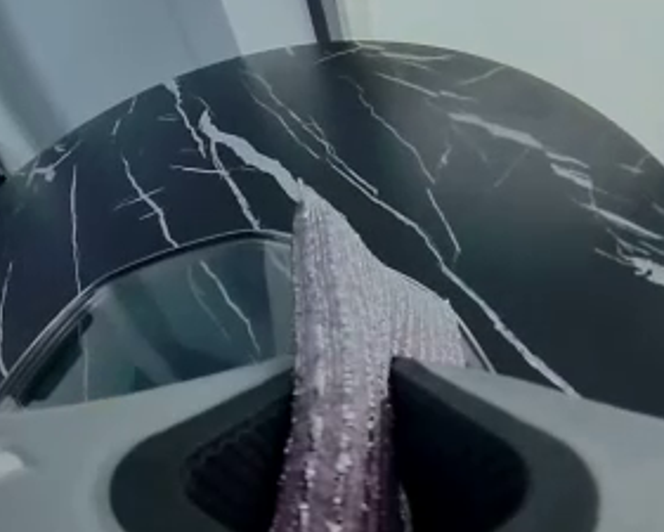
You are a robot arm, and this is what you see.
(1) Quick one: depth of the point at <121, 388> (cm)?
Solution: 19.2 centimetres.
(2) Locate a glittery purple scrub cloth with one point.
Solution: <334, 351>
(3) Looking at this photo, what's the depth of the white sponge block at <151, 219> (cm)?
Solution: Not in frame.
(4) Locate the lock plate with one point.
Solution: Can't see any lock plate.
